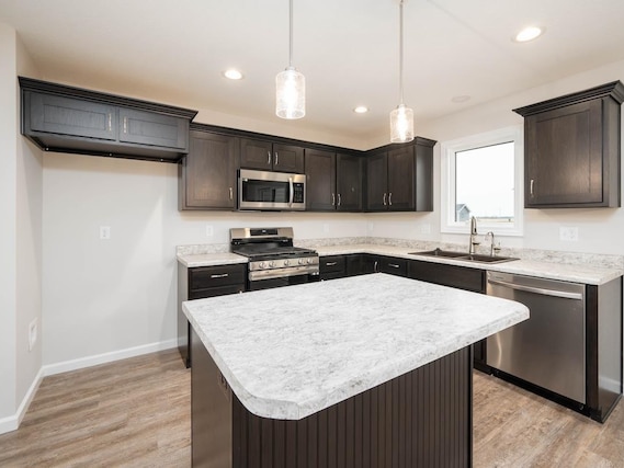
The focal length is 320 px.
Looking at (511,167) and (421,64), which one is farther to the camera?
(511,167)

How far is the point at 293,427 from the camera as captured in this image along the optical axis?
0.92 meters

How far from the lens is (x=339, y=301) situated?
150 centimetres

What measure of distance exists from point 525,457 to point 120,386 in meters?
2.87

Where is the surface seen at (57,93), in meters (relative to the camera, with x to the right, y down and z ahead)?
(-1.82, -1.00, 2.33)

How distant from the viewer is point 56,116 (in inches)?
91.8

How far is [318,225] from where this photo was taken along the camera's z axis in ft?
14.3

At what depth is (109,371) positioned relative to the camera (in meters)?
2.86

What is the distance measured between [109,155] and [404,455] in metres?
3.20

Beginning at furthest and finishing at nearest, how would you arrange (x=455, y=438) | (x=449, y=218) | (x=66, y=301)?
(x=449, y=218), (x=66, y=301), (x=455, y=438)

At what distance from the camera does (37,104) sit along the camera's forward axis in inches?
88.8

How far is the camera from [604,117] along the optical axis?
219 cm

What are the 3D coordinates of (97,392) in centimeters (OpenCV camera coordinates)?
(-166, 123, 250)

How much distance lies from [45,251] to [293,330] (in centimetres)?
273

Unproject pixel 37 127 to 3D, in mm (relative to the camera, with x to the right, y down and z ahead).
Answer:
(-1892, -736, 2253)

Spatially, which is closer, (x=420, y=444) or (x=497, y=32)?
(x=420, y=444)

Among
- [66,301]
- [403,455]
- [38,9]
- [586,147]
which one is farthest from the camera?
[66,301]

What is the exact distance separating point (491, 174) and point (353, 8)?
2281mm

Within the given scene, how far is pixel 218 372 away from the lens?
45.2 inches

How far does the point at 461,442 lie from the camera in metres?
1.41

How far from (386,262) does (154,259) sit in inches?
97.1

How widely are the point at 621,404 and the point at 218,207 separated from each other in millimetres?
3675

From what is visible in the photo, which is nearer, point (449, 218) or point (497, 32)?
point (497, 32)
